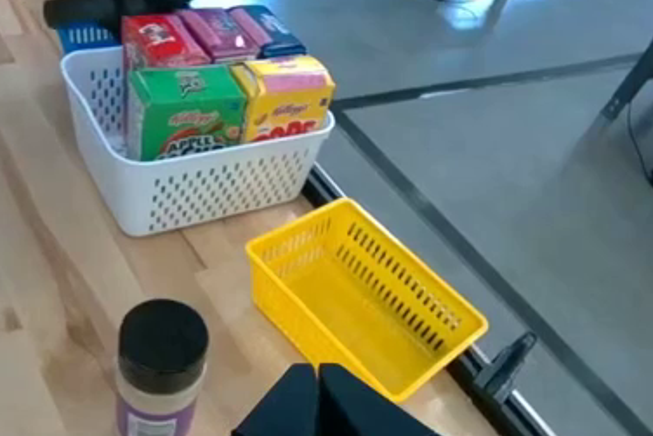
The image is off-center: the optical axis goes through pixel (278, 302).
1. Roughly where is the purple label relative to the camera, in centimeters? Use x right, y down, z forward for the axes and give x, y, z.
(-6.8, 7.4, 31.8)
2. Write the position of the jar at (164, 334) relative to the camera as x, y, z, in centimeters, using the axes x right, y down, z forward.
(-5.4, 1.7, 28.0)
